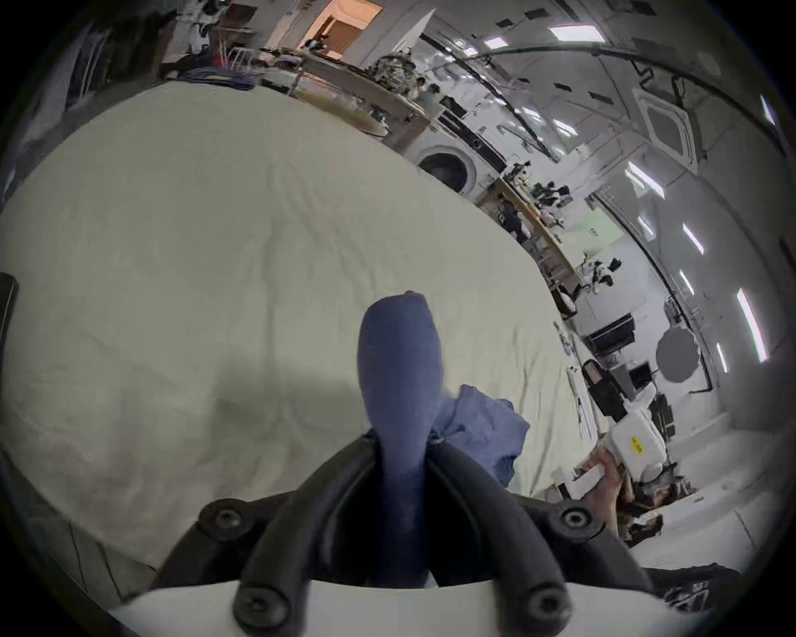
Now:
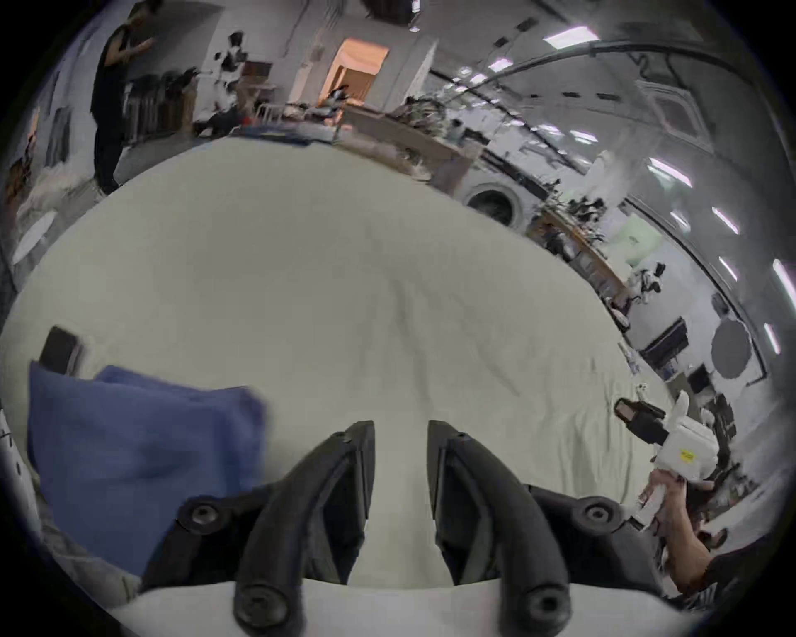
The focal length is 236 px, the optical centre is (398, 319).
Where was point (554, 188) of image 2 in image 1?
[522, 169]
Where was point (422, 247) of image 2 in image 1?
[326, 189]
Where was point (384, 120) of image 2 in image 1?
[346, 71]
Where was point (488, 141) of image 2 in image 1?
[464, 112]
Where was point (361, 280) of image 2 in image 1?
[239, 214]
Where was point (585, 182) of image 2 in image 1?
[556, 170]
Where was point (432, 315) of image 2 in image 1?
[306, 253]
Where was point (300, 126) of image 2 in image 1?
[269, 72]
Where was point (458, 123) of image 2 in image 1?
[436, 90]
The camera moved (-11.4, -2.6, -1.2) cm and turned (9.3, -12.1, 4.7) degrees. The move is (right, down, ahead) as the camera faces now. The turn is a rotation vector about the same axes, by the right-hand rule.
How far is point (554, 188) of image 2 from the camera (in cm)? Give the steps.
Same point in image 1: (522, 169)
Lens distortion: too large to triangulate
Estimated depth: about 493.7 cm
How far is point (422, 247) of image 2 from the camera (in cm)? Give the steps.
Same point in image 1: (326, 189)
Lens distortion: too large to triangulate
Estimated depth: about 46.3 cm
